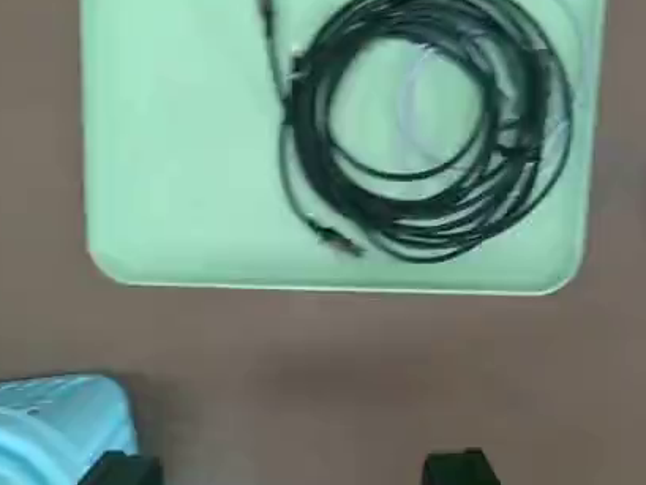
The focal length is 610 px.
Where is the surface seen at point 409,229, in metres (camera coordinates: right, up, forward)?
(0.066, 0.009, 0.466)

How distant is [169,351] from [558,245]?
31.9 cm

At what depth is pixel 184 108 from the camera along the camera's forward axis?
1.536 ft

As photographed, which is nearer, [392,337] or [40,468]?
[40,468]

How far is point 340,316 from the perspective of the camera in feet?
1.59

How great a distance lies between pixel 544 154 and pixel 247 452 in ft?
1.09

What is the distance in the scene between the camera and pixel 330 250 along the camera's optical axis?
47.8 centimetres

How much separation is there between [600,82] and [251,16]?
0.27 meters

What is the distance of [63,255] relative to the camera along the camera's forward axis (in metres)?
0.48

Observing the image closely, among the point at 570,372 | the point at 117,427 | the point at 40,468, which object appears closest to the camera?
the point at 40,468

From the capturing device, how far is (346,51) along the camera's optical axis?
1.477 ft

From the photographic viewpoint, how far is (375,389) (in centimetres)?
48.9

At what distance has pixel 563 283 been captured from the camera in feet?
1.56

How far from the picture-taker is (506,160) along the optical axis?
1.499ft

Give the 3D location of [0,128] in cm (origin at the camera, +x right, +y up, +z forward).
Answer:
(-24.6, 8.6, 47.2)

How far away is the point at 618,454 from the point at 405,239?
25.6 centimetres

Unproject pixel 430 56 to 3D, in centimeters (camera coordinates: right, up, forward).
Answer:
(8.0, 13.8, 46.0)

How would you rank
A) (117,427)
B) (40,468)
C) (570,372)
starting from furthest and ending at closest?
(570,372), (117,427), (40,468)

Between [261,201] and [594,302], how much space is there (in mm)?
275

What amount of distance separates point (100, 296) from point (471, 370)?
0.991ft

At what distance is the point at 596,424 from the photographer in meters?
0.49

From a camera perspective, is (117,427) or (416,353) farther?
(416,353)
